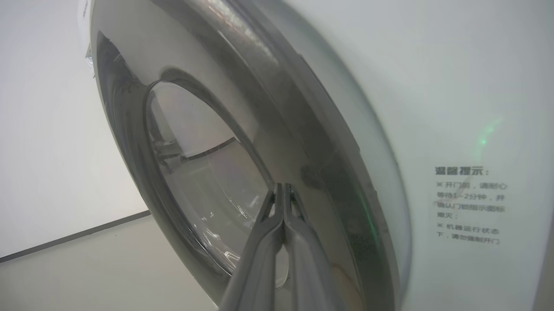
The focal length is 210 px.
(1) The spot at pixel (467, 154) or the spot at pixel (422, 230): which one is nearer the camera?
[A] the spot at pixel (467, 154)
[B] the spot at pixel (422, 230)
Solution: A
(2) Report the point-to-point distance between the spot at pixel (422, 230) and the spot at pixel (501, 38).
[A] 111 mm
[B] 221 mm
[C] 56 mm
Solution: A
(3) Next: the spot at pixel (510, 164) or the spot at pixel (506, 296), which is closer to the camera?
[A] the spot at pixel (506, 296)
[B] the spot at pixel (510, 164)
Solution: B
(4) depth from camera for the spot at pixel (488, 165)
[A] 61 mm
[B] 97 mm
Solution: B
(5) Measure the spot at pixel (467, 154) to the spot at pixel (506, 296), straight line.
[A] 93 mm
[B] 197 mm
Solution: A
